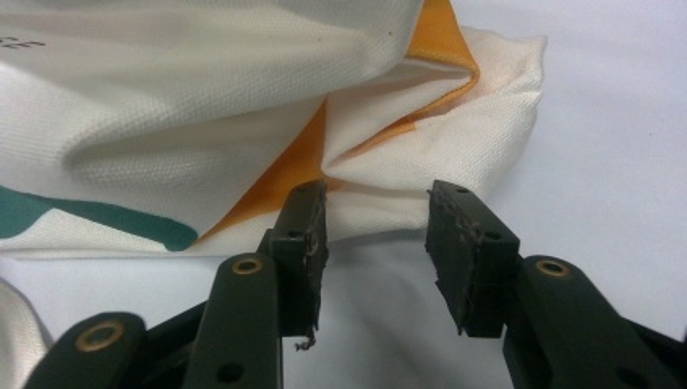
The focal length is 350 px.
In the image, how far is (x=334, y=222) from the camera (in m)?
0.12

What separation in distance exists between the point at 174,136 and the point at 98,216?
0.107ft

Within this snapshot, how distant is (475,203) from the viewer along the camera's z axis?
0.08 metres

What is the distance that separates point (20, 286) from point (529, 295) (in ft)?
0.56

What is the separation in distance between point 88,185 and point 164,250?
0.06m

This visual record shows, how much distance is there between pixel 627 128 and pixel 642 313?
0.290ft

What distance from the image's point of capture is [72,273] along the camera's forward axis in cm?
13.3

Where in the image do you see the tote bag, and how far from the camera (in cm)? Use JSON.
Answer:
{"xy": [243, 98], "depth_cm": 7.4}

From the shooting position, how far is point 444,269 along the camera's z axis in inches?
3.33

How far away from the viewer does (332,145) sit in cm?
10.7

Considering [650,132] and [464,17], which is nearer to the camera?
[650,132]

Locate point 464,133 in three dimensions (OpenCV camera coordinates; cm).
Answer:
(3.7, -1.8, 10.7)

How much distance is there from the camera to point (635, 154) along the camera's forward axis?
14.8 cm

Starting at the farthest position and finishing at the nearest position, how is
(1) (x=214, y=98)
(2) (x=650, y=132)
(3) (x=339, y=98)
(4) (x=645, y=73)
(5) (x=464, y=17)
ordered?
(5) (x=464, y=17), (4) (x=645, y=73), (2) (x=650, y=132), (3) (x=339, y=98), (1) (x=214, y=98)

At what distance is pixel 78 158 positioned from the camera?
69mm

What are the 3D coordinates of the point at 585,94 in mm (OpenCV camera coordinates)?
(120, -49, 172)

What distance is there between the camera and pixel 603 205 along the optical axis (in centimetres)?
13.5

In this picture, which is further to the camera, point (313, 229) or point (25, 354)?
point (25, 354)
